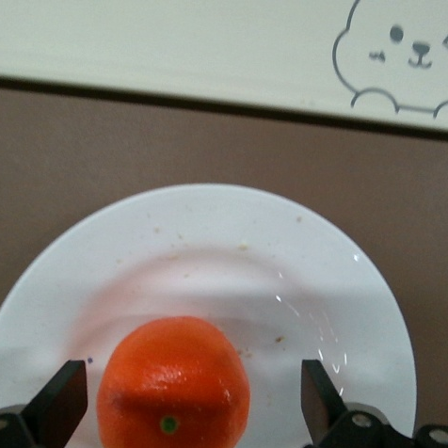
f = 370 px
fingertip centering move for the orange (cm)	0.8 to the left / 0.7 down
